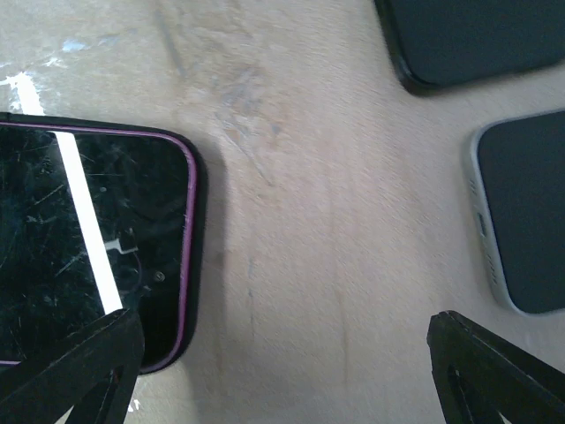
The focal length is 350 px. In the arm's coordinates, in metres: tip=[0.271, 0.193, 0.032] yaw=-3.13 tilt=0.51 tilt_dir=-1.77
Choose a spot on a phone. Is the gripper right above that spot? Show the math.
Phone: pixel (515, 158)
Where the gripper would land: (277, 309)
Gap right in the image ≈ 0.083 m
Gap up in the image ≈ 0.053 m
Image right, in the arm's axes = (cos(yaw), sin(yaw)) = (cos(-3.13), sin(-3.13)) = (-1.000, -0.012)
Image up, in the arm's axes = (-sin(yaw), cos(yaw)) = (0.012, -1.000)
Move = gap right * image right + gap up * image up = 0.083 * (-1.000, -0.012) + 0.053 * (0.012, -1.000) = (-0.082, -0.054) m
Goal = tip + move = (0.271, 0.193) + (-0.082, -0.054) = (0.189, 0.139) m
Distance to move = sqrt((-0.082)^2 + (-0.054)^2) = 0.098 m
Lined up (within 0.02 m)? 0.098 >= 0.02, so no
